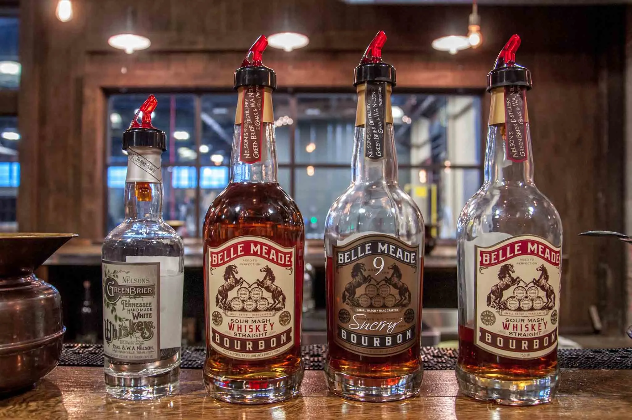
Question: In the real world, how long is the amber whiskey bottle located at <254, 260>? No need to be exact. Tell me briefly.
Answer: About 30 cm, I think.

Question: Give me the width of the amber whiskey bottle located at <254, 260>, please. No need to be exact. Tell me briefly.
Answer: About 8 cm.

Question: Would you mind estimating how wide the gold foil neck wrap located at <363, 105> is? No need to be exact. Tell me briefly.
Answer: 3 cm or so.

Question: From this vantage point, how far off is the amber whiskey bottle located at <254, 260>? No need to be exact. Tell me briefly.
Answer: Estimated at 65 cm.

